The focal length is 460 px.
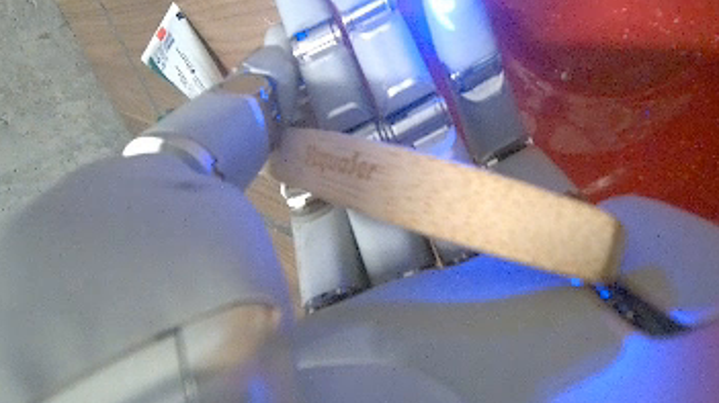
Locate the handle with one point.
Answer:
(435,197)

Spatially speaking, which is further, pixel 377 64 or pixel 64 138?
pixel 64 138

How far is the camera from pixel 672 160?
14.1 centimetres

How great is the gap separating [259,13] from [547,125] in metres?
0.228

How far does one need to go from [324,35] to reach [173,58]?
0.330 metres

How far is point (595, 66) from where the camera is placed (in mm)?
165

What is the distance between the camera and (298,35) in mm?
123

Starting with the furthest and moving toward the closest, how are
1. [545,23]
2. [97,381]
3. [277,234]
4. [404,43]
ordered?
[277,234] > [545,23] > [404,43] > [97,381]

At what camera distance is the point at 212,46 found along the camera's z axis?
41.0 centimetres

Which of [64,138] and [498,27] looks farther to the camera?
[64,138]

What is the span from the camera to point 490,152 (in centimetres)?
12.1

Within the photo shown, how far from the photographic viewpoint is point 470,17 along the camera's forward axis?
110 millimetres

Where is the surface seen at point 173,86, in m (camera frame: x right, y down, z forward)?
(-0.212, -0.123, 0.539)

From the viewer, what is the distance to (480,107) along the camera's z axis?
11.9 centimetres

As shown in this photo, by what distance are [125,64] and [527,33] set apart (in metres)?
0.602

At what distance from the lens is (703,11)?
0.434ft

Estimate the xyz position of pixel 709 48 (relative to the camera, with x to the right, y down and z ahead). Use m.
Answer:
(0.112, -0.045, 0.135)

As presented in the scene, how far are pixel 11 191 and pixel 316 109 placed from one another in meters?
0.805
